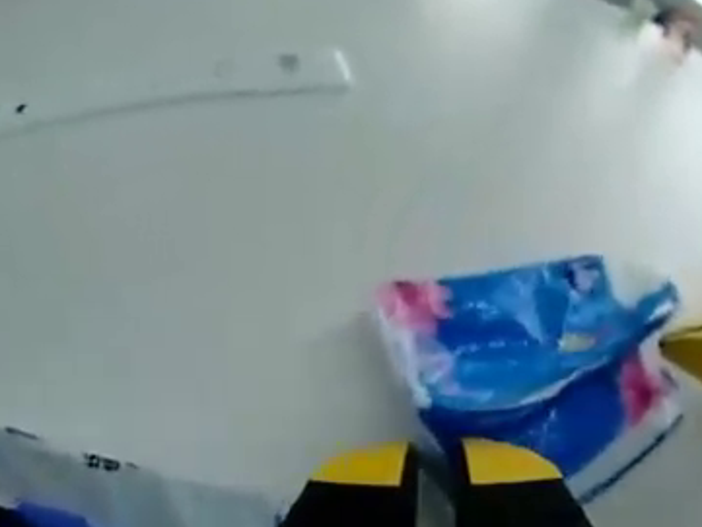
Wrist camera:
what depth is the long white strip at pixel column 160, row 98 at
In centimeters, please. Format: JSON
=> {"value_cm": 22.4}
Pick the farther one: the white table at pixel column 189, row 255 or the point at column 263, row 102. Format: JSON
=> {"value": "point at column 263, row 102"}
